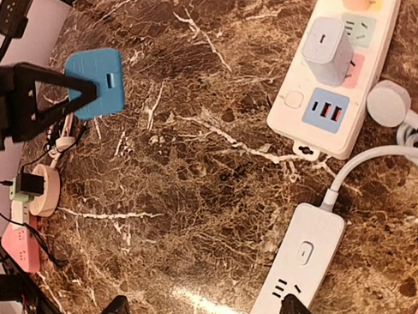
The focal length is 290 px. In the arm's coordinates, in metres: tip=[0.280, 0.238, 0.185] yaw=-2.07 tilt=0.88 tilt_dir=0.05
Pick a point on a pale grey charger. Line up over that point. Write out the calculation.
Pale grey charger: at (326, 38)
Spot straight below the gripper: (306, 267)
Offset right in the picture ≈ 0.045 m
Offset up in the picture ≈ 0.166 m
Picture right, in the arm's axes = (cos(yaw), sin(yaw)) = (cos(-2.07), sin(-2.07)) = (-0.479, -0.878)
Picture up, in the arm's axes = (-sin(yaw), cos(yaw)) = (0.878, -0.479)
Move = offset right × picture right + offset up × picture up = 0.045 × (-0.479, -0.878) + 0.166 × (0.878, -0.479) = (0.124, -0.119) m
Goal = tip + move = (0.280, 0.238) + (0.124, -0.119) = (0.404, 0.119) m
Length of the move = √(0.124² + (-0.119)²) = 0.172 m
Already lined up (within 0.02 m)? 0.172 ≥ 0.02, so no
